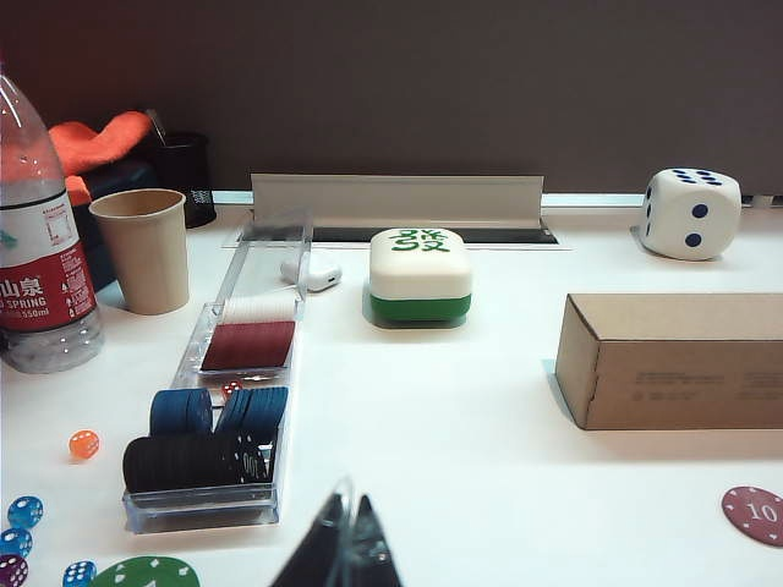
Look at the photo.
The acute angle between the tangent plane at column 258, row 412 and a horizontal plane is 18°.
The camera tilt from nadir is 63°.
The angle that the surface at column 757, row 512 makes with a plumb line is 89°.
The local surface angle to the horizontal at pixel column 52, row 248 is 90°.
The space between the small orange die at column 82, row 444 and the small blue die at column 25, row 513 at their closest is 3.9 cm.
